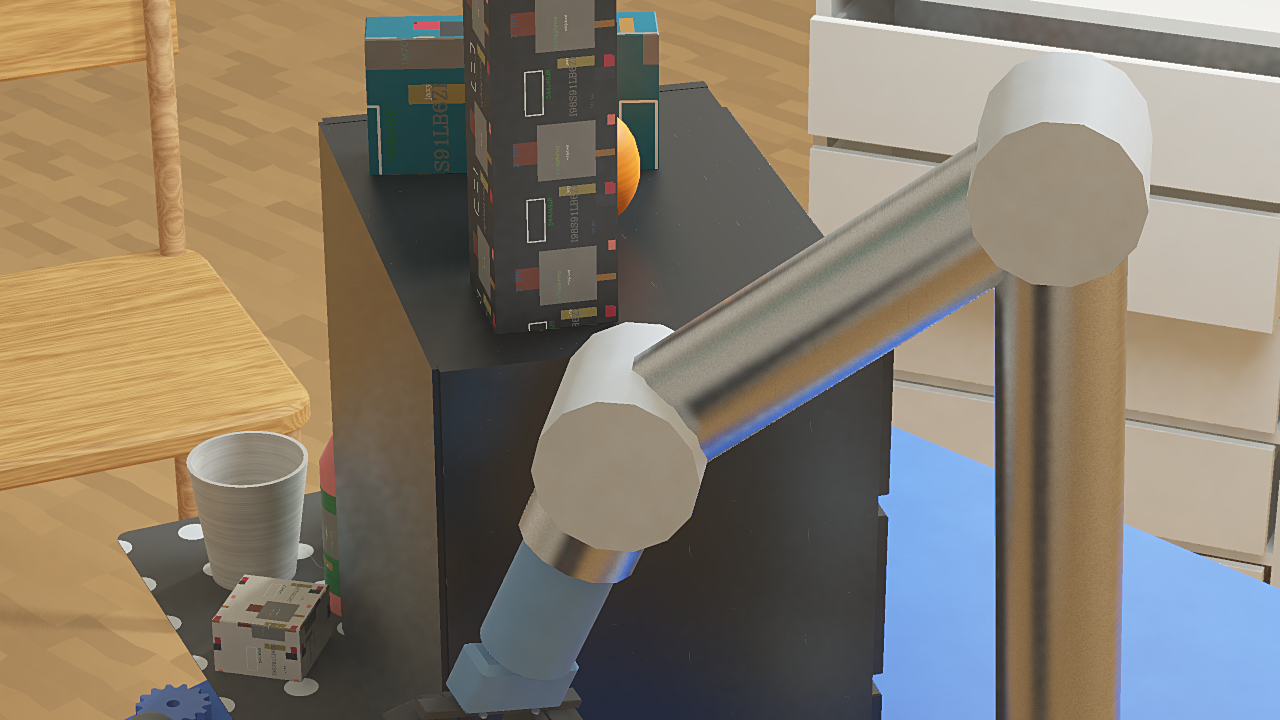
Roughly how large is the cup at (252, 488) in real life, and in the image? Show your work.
True size ~ 10.6 cm
Endpoints: (242, 431), (269, 577)
Apparent size = sqrt((269 - 242)**2 + (577 - 431)**2) = 148 px
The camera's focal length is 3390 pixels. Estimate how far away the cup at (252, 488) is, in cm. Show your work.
Depth = focal length * true size / apparent size = 3390 * 10.6 / 148 = 242.8 cm
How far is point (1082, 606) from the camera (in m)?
1.668
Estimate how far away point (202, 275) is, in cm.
351.7
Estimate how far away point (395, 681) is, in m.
2.069
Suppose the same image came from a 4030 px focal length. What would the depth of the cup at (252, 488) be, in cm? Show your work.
Depth = focal length * true size / apparent size = 4030 * 10.6 / 148 = 288.6 cm
